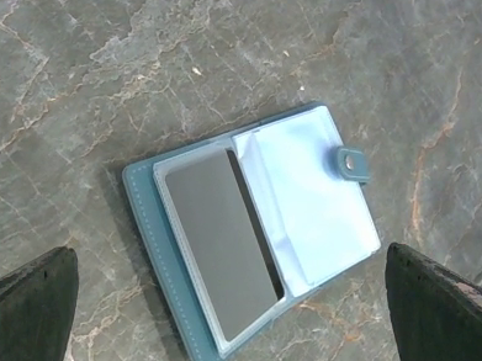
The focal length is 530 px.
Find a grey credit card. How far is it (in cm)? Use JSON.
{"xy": [218, 222], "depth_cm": 26.8}
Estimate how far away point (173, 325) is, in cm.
25.8
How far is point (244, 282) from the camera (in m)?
0.272
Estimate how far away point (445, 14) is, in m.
0.468
